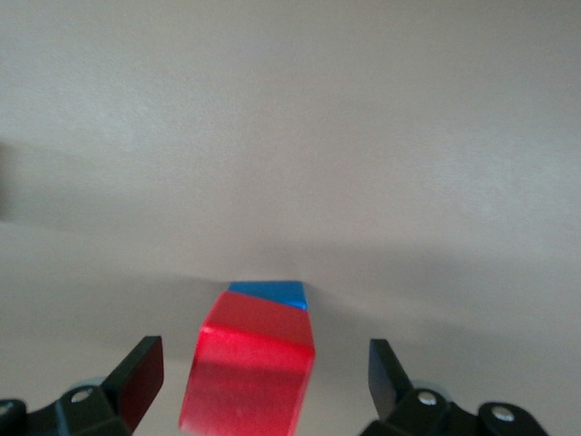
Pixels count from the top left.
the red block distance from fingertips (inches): 0.8
